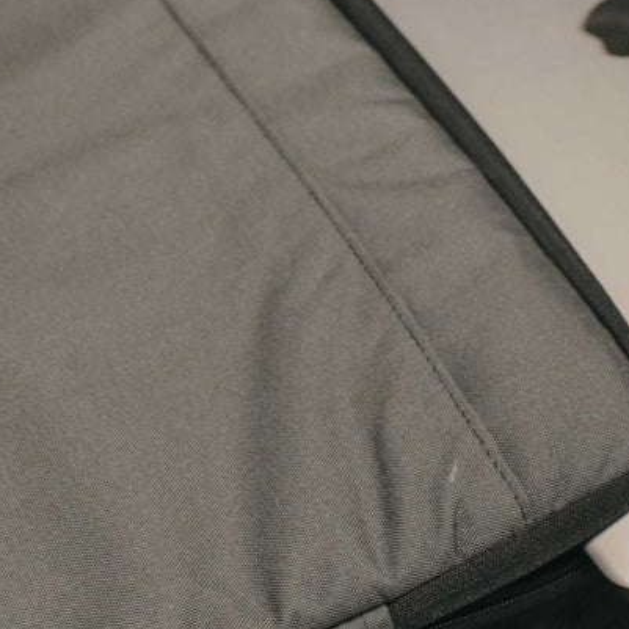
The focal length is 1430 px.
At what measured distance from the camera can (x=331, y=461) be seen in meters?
0.44

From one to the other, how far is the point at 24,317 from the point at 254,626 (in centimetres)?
12

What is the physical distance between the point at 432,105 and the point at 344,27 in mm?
51

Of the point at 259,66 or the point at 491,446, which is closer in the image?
the point at 491,446

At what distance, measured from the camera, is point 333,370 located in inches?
18.0

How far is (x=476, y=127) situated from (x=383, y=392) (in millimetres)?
116

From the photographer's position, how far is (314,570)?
1.41 feet

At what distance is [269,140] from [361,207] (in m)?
0.04

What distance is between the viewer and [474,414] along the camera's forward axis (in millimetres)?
447

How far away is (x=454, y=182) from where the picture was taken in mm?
495

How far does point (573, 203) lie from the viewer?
20.1 inches

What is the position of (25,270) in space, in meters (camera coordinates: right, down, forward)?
(-0.10, -0.01, 0.47)

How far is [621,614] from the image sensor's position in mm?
511

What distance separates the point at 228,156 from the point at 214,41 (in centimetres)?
6

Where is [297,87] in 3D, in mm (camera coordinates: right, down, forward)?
(-6, -84, 526)

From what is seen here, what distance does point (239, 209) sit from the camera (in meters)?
0.49

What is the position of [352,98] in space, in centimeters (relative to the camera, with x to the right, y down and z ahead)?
(1, -8, 52)

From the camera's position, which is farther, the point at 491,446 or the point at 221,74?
the point at 221,74

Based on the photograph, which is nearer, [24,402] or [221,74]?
[24,402]

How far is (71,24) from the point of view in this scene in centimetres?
55

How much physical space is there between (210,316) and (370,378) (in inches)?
2.2
